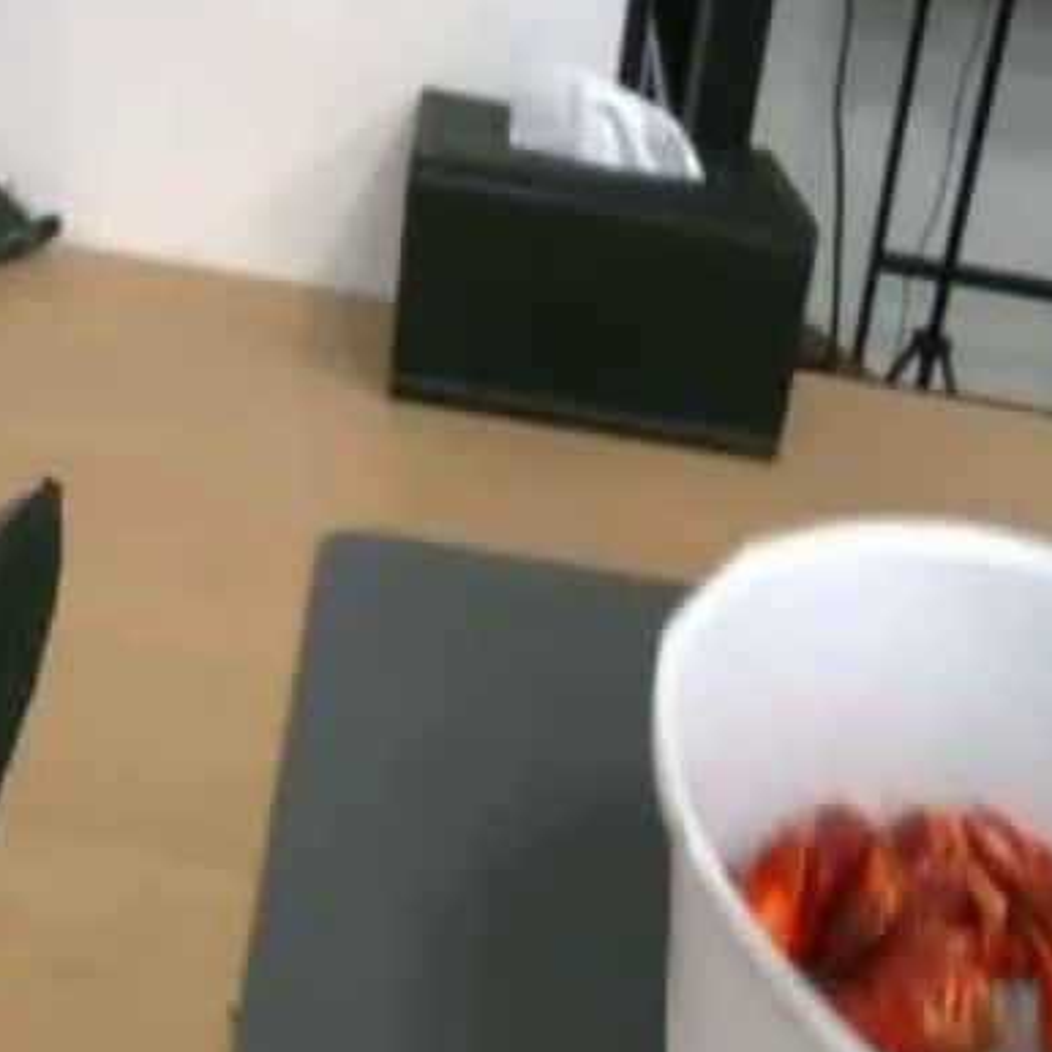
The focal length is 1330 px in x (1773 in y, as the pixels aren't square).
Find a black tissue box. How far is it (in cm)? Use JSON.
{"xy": [579, 295], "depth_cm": 65.6}
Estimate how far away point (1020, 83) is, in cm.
291.0
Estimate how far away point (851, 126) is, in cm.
301.0
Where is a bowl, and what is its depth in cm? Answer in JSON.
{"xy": [878, 669], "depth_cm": 40.3}
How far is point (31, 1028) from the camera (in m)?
0.362
